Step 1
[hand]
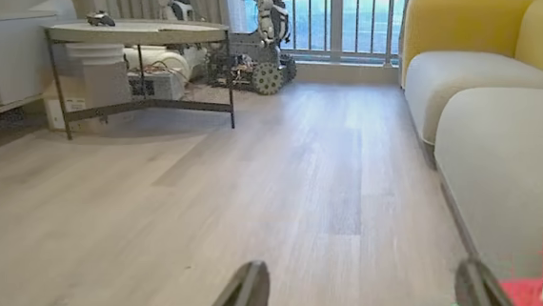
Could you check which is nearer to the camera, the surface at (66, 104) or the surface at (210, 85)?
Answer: The surface at (66, 104), by the look of it.
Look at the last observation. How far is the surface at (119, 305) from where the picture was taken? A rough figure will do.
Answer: Depth: 1.1 metres.
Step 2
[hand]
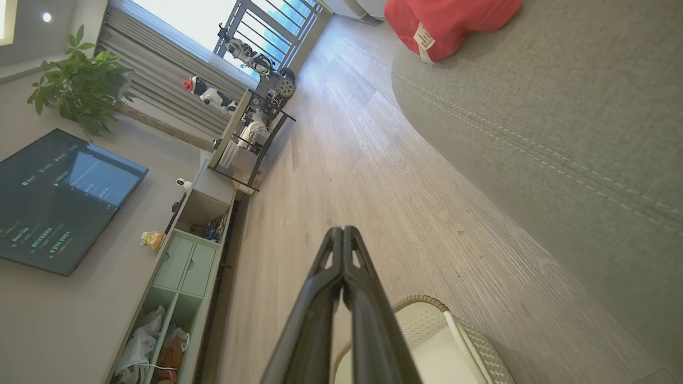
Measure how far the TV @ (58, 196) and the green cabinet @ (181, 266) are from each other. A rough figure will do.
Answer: About 1.1 metres.
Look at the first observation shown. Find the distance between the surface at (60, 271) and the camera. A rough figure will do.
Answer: About 1.2 metres from the camera.
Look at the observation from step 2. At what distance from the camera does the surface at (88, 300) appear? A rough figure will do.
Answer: Its depth is about 1.5 metres.
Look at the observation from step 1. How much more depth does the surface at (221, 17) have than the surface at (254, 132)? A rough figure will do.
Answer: It's 1.3 metres farther away.
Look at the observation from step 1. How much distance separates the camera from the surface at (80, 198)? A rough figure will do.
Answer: Somewhere near 1.6 metres.
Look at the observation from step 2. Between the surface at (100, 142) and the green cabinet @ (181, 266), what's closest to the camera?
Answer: Pretty sure it's the green cabinet @ (181, 266).
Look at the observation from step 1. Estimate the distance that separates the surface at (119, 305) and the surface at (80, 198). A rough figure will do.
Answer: Roughly 0.7 metres.
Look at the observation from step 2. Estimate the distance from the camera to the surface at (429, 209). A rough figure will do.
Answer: 0.7 metres from the camera.
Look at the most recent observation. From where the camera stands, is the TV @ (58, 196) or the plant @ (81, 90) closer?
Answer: The TV is closer to the camera.
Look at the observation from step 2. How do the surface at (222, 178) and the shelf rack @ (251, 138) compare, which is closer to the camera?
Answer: The surface at (222, 178) sits closer.
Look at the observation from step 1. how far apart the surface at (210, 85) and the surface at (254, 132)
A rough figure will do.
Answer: 1.3 metres
